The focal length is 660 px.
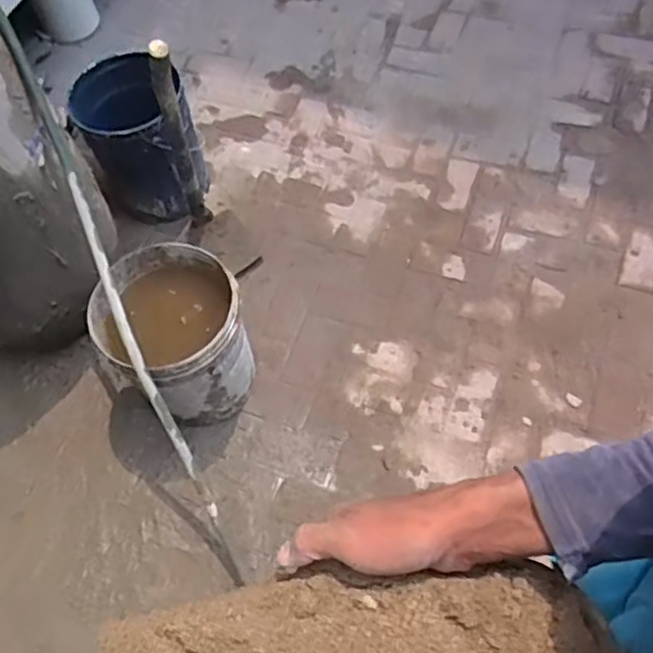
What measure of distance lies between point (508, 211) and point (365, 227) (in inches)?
16.85

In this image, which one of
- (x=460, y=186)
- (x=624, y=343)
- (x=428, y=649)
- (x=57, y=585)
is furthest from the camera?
(x=460, y=186)

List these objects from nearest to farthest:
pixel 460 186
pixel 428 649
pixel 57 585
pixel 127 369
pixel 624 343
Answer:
pixel 428 649
pixel 127 369
pixel 57 585
pixel 624 343
pixel 460 186

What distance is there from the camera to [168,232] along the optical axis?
2.087m

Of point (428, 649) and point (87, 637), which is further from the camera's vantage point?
point (87, 637)

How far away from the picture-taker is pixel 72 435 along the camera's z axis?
5.672 ft

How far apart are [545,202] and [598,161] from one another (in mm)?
228

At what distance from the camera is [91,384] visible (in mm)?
1800

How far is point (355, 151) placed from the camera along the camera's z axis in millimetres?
2188

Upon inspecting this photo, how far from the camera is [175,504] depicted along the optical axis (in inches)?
63.57

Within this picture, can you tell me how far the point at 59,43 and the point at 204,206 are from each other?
1150 millimetres

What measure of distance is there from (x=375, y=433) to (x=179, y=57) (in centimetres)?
180.5

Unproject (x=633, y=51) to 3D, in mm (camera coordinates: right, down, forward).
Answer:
(1051, -939, 2271)

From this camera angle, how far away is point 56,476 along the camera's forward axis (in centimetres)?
168.5

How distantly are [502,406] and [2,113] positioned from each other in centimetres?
129.3

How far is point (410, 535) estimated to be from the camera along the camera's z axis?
43.5cm

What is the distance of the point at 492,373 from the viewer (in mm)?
1716

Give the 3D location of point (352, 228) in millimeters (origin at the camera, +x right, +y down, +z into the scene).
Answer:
(80, -296, 2017)

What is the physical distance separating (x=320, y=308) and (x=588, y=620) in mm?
1431

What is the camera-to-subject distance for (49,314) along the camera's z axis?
165.4cm

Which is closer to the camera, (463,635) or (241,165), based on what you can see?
(463,635)

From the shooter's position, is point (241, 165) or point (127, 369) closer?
point (127, 369)

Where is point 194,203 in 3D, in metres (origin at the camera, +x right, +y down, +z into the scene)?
(-0.400, -0.374, 2.012)
